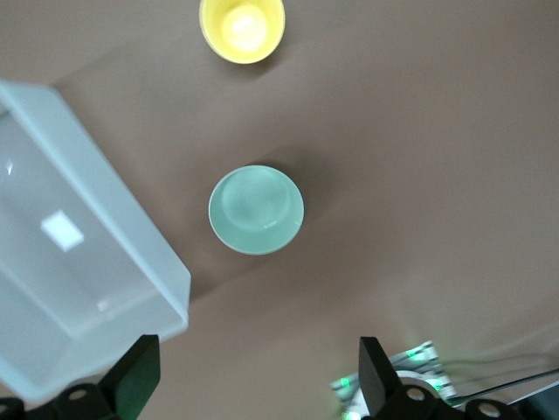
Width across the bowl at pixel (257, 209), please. approximately 12.3 cm
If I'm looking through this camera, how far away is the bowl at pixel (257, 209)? approximately 46.0 cm
